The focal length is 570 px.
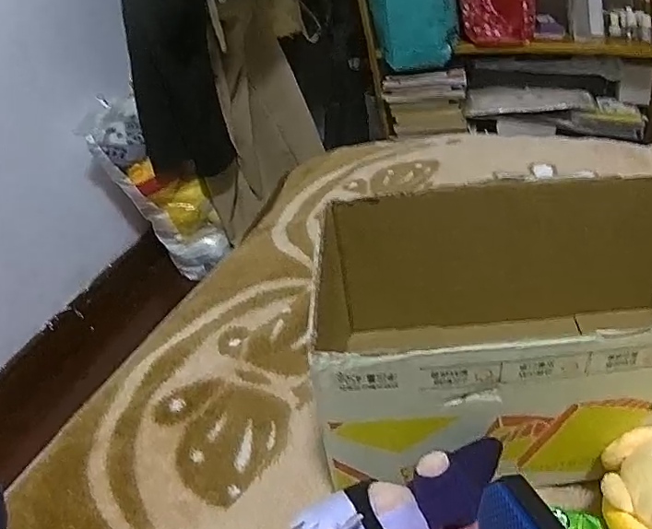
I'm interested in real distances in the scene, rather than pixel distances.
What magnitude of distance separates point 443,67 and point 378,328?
995mm

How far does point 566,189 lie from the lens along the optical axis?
33.7 cm

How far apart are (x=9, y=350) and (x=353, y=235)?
100.6cm

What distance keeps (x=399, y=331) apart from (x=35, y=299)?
100.3cm

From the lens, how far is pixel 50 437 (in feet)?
3.61

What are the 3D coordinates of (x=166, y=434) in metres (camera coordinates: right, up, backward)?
(-0.107, -0.115, -0.363)

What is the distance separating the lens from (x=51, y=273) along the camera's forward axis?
3.835 ft

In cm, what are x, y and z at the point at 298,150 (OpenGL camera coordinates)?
(-6.0, 26.5, -130.9)

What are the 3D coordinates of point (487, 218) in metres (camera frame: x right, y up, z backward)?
(0.103, 0.030, -0.351)

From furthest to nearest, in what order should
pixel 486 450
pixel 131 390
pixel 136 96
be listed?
pixel 136 96, pixel 131 390, pixel 486 450

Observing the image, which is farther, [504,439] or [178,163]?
[178,163]

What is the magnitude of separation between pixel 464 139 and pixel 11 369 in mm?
981

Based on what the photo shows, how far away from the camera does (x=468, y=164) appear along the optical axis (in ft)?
2.13

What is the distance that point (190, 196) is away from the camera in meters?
1.27

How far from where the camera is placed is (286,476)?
31.3 cm

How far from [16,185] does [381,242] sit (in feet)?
3.22

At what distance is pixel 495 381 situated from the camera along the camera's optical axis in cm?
23.4

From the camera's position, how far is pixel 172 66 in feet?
3.60

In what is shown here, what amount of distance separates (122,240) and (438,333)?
3.768 ft

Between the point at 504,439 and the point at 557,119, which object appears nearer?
the point at 504,439

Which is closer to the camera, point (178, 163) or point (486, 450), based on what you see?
point (486, 450)

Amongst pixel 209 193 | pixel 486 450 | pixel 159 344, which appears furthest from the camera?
pixel 209 193

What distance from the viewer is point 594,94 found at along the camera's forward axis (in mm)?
1222
